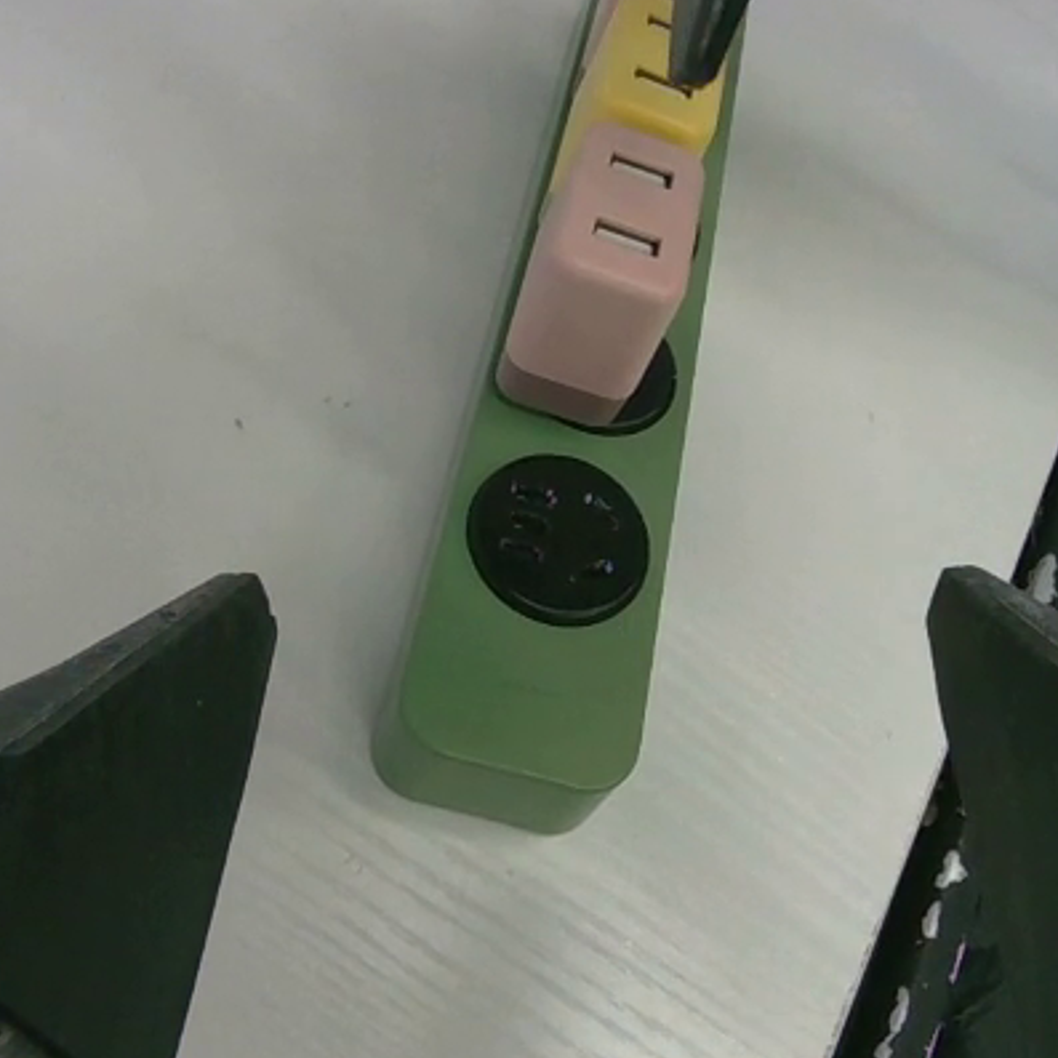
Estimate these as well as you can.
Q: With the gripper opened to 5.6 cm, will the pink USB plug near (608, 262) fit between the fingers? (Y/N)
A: Y.
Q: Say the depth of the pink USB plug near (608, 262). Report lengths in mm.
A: Roughly 202 mm.
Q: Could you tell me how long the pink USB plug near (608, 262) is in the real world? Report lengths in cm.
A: Roughly 5.6 cm.
